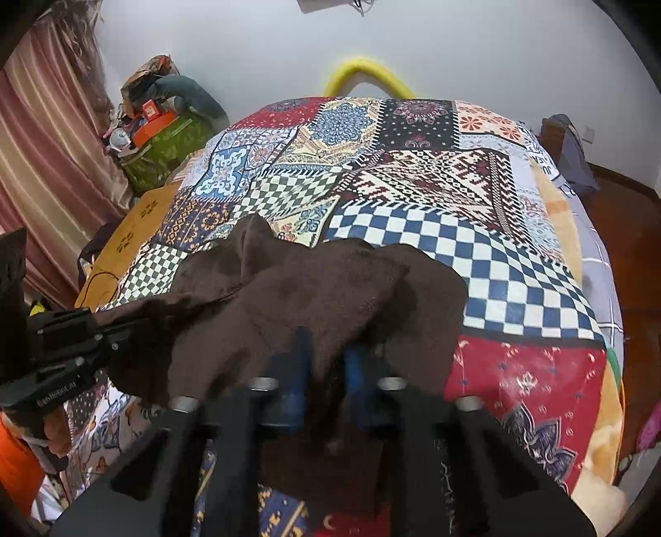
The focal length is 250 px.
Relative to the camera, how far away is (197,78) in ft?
3.503

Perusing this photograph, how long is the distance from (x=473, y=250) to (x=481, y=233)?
0.94 inches

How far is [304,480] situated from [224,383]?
0.238 feet

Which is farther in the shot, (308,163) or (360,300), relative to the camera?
(308,163)

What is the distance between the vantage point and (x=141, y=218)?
0.641 meters

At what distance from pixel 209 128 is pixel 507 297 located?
5.764 ft

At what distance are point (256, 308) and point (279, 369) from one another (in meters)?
0.067

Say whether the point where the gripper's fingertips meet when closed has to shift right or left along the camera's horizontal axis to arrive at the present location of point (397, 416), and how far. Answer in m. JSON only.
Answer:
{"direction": "right", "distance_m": 0.021}

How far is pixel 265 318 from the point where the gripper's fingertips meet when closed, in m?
0.039

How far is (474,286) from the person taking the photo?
0.518ft

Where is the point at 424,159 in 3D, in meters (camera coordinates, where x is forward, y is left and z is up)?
(0.342, -0.156, 0.176)

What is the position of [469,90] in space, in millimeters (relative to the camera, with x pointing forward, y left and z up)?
(807, -678, 853)

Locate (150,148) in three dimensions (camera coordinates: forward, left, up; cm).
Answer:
(106.1, 96.8, 70.1)

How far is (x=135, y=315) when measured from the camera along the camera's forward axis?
0.143 metres

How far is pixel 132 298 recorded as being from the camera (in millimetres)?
369

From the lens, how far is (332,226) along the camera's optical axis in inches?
9.11

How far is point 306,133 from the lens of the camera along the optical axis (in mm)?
466

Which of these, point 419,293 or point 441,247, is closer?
point 419,293

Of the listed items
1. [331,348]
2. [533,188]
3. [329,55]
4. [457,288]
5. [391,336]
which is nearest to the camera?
[331,348]

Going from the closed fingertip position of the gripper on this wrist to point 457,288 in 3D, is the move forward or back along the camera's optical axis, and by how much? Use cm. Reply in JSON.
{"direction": "forward", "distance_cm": 2.9}

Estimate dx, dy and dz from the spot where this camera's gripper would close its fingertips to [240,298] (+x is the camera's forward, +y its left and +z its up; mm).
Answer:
(31, 55, 21)

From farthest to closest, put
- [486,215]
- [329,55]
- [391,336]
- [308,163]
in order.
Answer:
[329,55]
[308,163]
[486,215]
[391,336]

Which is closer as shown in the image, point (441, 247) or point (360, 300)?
point (360, 300)

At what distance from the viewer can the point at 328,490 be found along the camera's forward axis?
0.100 meters

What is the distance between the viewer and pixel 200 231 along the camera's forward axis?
45.0 cm

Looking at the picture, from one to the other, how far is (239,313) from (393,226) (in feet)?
0.457

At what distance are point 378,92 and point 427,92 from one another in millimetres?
238
